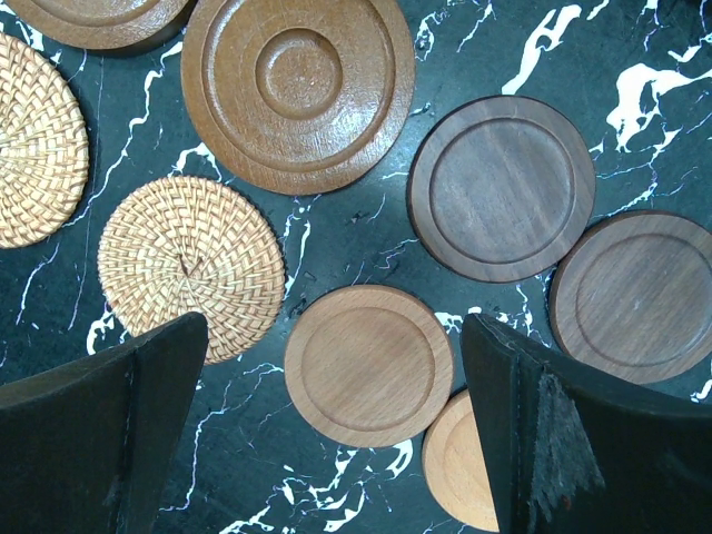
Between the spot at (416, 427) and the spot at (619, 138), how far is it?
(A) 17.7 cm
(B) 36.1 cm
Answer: (A) 17.7 cm
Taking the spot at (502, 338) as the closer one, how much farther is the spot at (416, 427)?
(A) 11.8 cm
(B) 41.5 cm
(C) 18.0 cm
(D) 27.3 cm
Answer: (A) 11.8 cm
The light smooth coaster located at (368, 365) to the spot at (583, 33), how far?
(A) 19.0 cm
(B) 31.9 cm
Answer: (A) 19.0 cm
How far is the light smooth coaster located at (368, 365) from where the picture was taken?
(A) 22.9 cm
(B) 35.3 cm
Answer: (A) 22.9 cm
